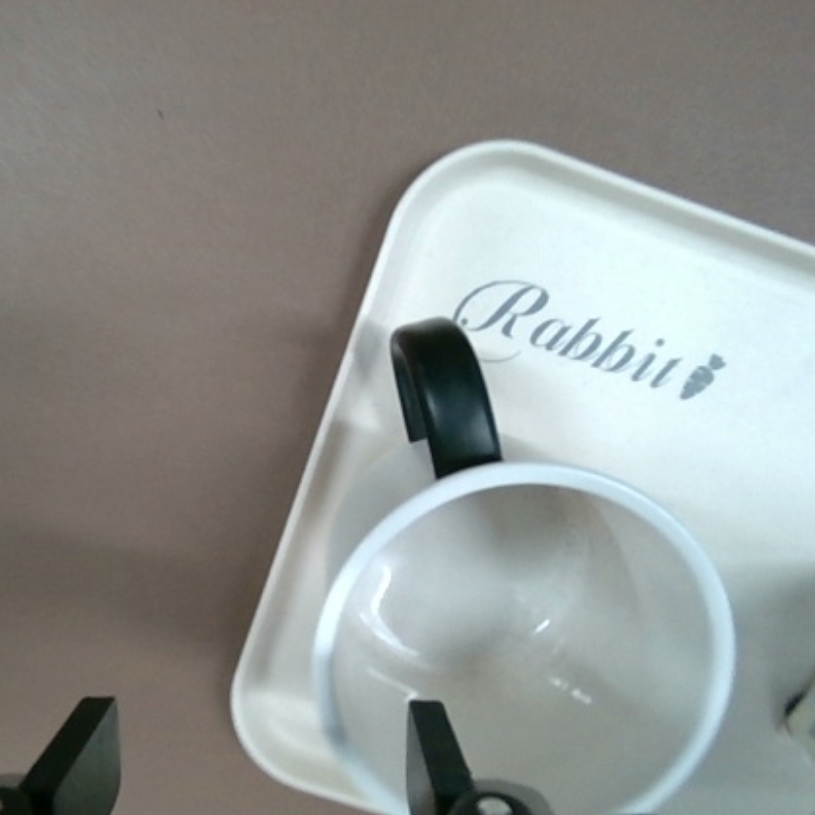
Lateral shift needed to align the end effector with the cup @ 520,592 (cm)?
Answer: Right by 8.2 cm.
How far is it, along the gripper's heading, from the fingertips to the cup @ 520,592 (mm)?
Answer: 93 mm.
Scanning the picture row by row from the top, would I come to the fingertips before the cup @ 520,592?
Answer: No.
